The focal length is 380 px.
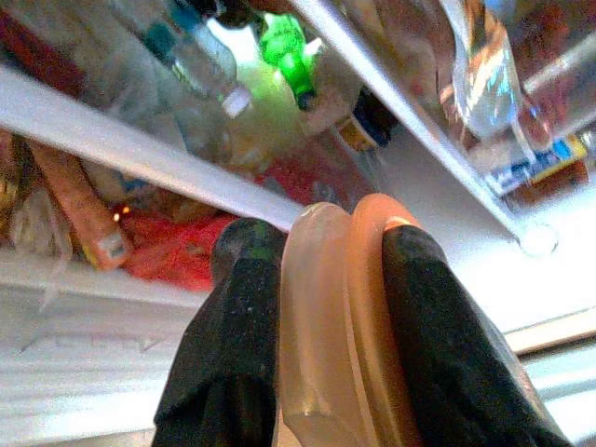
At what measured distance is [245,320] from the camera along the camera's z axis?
6.2 cm

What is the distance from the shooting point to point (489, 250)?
542 millimetres

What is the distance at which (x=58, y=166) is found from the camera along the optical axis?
1.286ft

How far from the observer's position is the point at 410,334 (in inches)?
2.47

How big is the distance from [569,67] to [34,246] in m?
0.503

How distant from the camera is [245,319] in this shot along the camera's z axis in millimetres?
63

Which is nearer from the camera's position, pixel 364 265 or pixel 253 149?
pixel 364 265

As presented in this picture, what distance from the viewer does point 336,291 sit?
0.075 meters

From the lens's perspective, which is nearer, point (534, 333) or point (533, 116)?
point (533, 116)

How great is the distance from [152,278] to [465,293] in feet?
1.516

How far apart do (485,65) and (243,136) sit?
0.335 meters

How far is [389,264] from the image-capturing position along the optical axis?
75 millimetres

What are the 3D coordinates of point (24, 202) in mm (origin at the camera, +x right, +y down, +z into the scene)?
(-275, -19, 374)

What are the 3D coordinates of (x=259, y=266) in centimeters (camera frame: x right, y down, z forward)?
(-0.8, 0.9, 7.4)

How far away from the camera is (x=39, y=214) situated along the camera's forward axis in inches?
15.14

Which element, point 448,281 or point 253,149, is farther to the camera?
point 253,149

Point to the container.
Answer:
(345,335)

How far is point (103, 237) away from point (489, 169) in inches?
15.97
